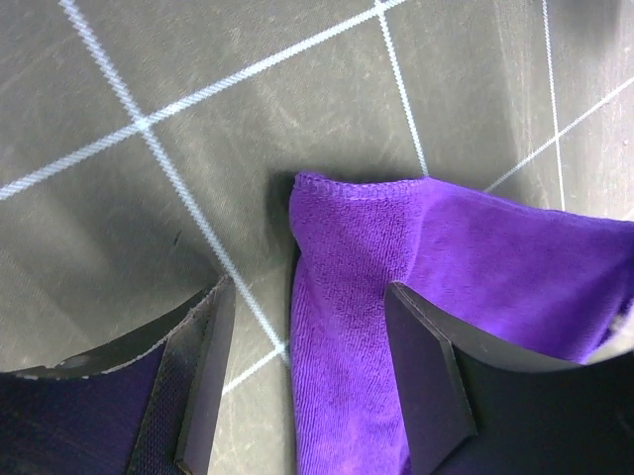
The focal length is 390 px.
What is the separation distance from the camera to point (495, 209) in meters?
0.200

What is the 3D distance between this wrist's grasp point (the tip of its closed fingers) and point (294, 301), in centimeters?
2.1

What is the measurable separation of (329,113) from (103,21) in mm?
82

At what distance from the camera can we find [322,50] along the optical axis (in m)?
0.149

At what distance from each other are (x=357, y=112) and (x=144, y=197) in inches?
3.58

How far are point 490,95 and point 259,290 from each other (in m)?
0.153

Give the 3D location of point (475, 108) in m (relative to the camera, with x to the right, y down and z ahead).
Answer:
(0.080, -0.067, 0.197)

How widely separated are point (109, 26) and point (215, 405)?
12.0 cm

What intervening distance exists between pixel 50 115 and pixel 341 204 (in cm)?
9.6

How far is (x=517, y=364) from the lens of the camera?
66 mm

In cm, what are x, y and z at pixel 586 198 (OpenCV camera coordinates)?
(19.1, -2.9, 27.4)

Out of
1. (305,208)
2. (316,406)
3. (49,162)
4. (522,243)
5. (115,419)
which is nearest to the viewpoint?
(115,419)

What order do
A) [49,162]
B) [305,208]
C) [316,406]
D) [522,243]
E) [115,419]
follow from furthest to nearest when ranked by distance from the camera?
[522,243], [316,406], [305,208], [49,162], [115,419]

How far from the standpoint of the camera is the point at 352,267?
156 mm

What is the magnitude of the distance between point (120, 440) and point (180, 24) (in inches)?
4.69

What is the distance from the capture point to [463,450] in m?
0.076

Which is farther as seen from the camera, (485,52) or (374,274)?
(485,52)

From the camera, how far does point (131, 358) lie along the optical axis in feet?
0.244

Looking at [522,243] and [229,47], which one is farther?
[522,243]

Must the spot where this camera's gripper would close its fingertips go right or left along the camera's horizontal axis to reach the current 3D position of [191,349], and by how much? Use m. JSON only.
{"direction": "left", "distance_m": 0.028}

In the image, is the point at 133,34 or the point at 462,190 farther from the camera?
the point at 462,190

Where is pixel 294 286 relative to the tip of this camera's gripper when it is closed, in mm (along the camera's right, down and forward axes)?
(-7, 2, 18)

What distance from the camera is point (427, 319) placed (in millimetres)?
101

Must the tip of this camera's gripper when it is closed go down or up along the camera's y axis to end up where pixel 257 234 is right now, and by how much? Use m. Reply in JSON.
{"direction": "up", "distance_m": 0.020}

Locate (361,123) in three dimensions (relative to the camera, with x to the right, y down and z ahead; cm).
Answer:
(1.8, -5.0, 16.6)

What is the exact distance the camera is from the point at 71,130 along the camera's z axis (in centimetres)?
11.7

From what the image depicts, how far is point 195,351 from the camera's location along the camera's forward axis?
102 mm
